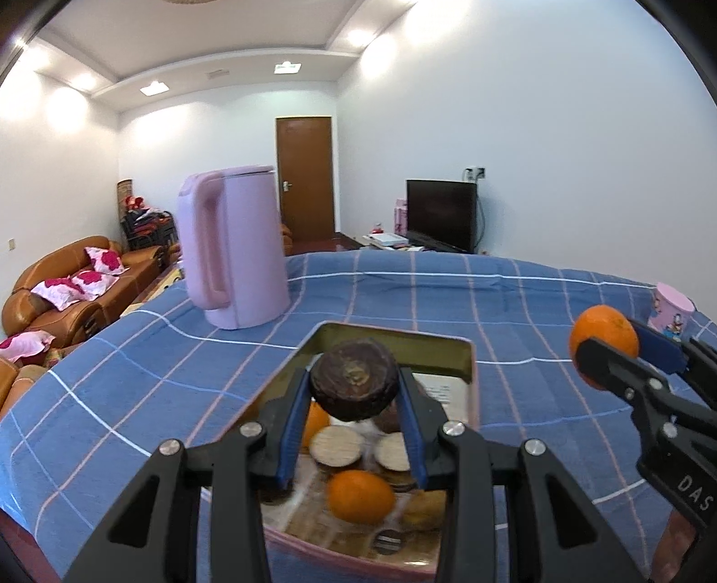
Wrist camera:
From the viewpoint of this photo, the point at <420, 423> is 8.0 centimeters away.
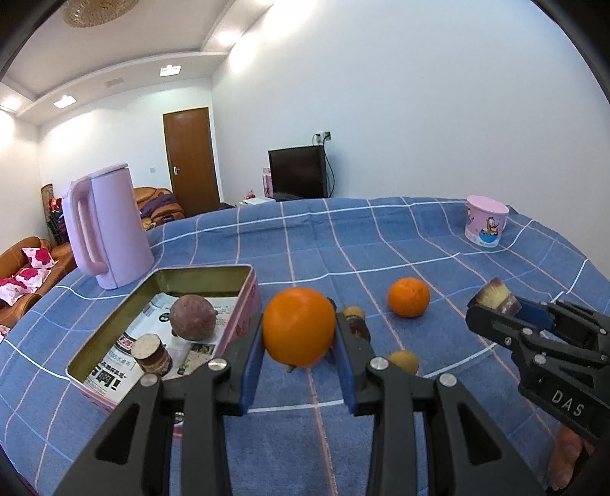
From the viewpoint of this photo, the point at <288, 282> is 31.4 centimeters away.
